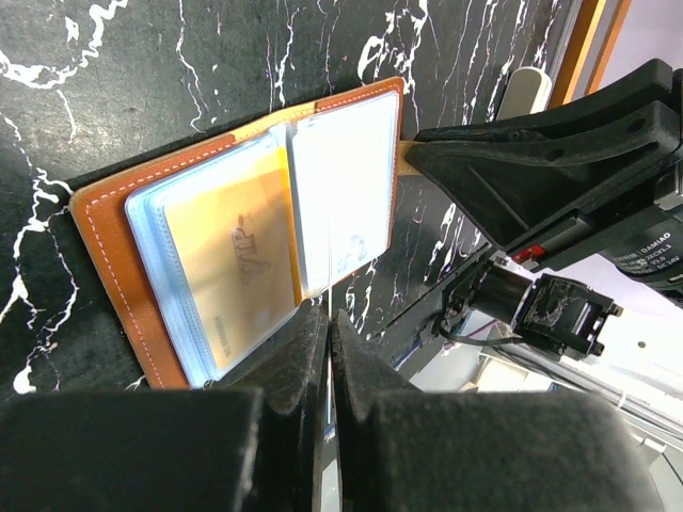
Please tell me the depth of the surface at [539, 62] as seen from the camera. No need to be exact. about 40 centimetres
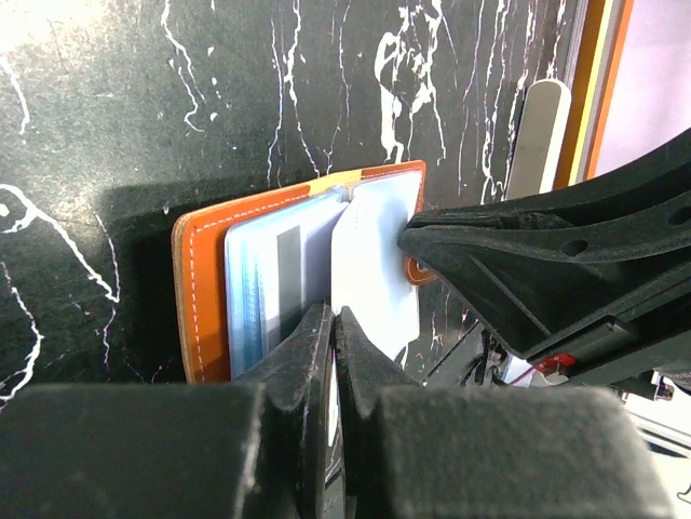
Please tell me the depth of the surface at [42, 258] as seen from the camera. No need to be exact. about 9 centimetres
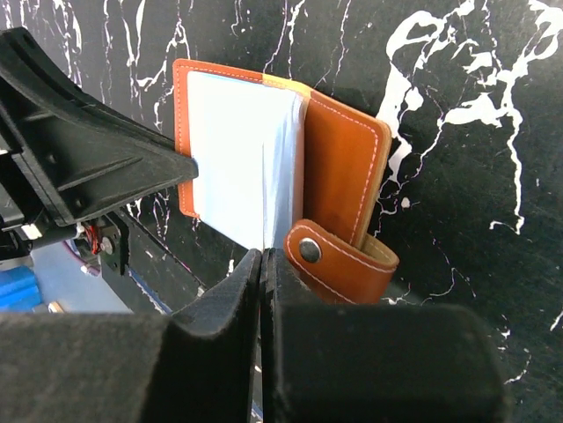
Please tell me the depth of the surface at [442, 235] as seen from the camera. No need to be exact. about 15 centimetres
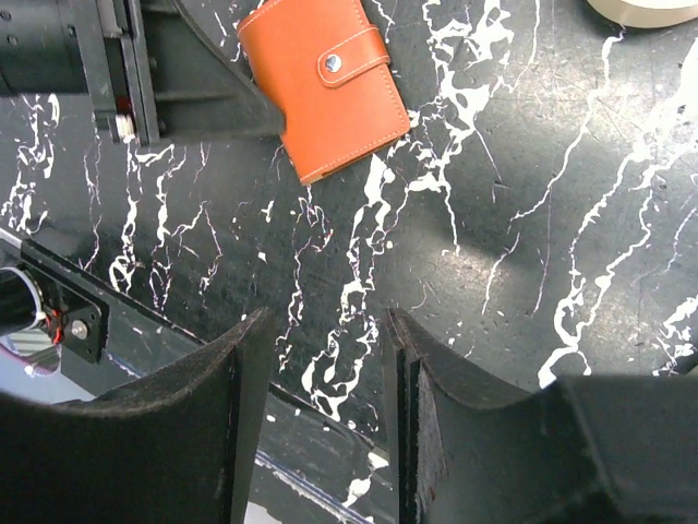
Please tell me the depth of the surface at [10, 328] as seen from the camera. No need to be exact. about 40 centimetres
